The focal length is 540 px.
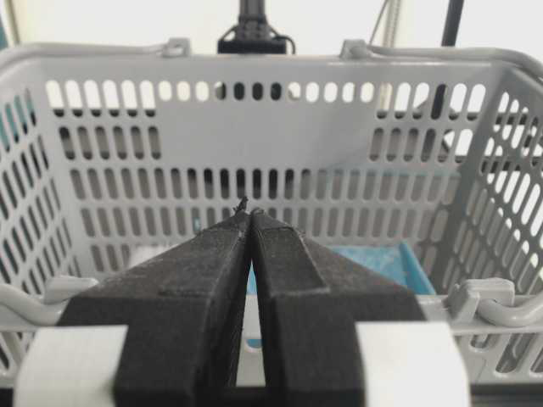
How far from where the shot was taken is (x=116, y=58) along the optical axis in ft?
1.252

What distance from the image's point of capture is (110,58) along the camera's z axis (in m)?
0.381
